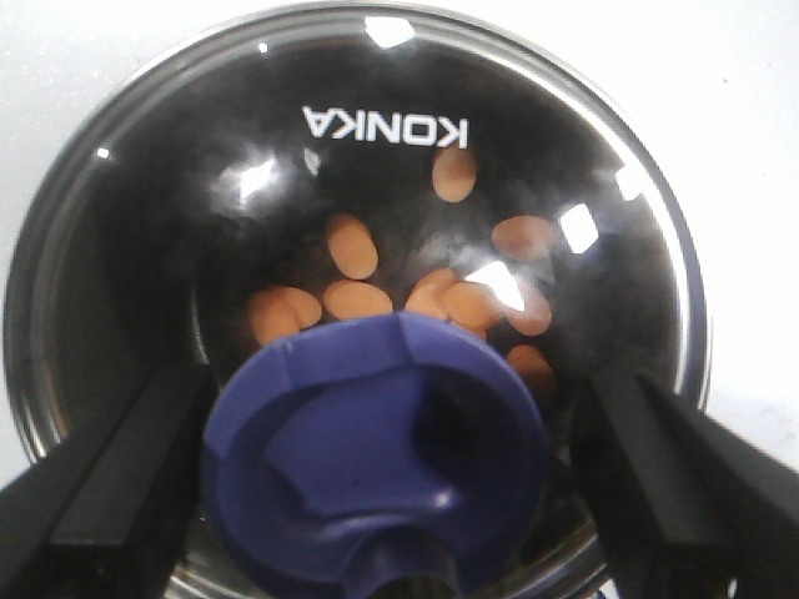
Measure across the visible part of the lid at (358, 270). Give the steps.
Physical size ≈ 17.4 cm
Endpoints: (49, 175), (705, 378)
Size in pixels = √((705 - 49)² + (378 - 175)²) = 687 px
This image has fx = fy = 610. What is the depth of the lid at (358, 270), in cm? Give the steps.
Distance from the camera = focal length · physical size / size in pixels = 610 · 17.4 / 687 = 15.4 cm
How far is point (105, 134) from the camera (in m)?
0.152
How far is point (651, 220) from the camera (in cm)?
15.3
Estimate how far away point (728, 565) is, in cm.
7.3
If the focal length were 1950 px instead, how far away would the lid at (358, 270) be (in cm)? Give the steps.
Distance from the camera = focal length · physical size / size in pixels = 1950 · 17.4 / 687 = 49.4 cm
